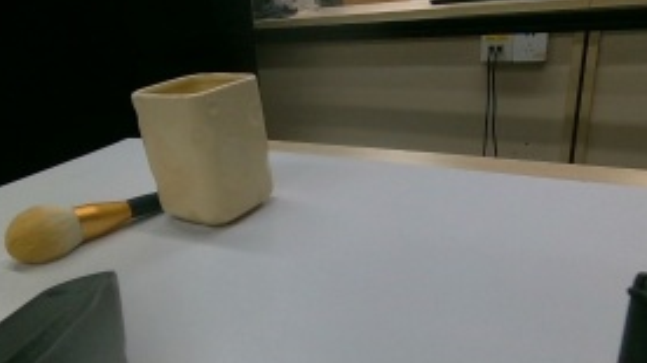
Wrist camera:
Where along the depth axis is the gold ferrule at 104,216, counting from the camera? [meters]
~0.422 meters.
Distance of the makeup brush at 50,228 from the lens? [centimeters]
~38.7 centimeters.
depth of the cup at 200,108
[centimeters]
~36.9 centimeters.
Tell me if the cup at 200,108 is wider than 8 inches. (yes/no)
No.
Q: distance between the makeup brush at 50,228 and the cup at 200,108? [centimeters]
~14.8 centimeters.
